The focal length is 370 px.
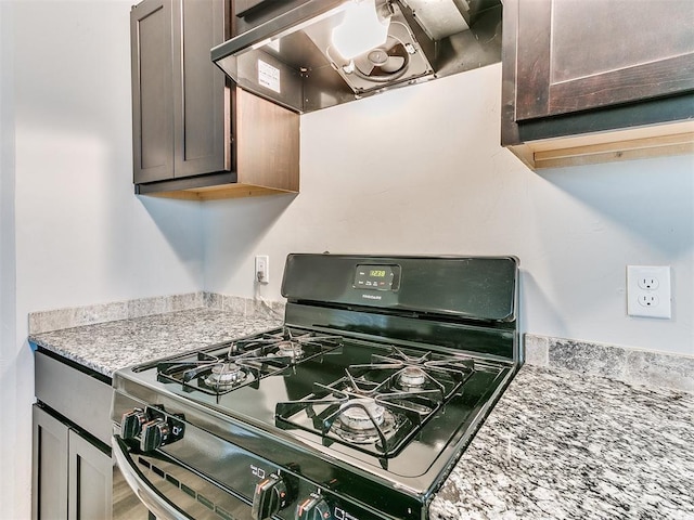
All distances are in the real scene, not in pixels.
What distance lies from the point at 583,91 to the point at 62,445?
1.63 meters

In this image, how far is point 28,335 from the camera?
4.16ft

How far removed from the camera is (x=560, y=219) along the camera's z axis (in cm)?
95

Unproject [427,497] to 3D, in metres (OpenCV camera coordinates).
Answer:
(0.10, 0.29, 0.45)

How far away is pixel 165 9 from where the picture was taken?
4.50 ft

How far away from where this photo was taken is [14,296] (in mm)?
1243

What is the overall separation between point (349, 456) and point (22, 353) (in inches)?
52.5

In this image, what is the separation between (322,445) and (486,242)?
0.75 metres

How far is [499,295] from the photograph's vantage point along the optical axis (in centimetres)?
93

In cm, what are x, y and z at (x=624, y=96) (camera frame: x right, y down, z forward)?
(45, -26, 60)

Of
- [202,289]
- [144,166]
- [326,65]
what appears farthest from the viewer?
[202,289]

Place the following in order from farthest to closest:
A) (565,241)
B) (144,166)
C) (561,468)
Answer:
(144,166), (565,241), (561,468)

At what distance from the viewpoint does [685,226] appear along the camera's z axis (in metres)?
0.80

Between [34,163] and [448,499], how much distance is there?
158 centimetres

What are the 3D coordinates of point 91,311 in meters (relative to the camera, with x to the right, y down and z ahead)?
(-0.98, 0.20, 1.43)

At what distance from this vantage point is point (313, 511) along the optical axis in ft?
1.63

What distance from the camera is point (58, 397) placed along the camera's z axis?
116 cm

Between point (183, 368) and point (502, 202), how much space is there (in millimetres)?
943

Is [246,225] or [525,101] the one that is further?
[246,225]

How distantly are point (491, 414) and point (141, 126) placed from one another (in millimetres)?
1604

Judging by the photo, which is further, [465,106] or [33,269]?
[33,269]

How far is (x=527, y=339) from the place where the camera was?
99 cm

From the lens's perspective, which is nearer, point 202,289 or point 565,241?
point 565,241
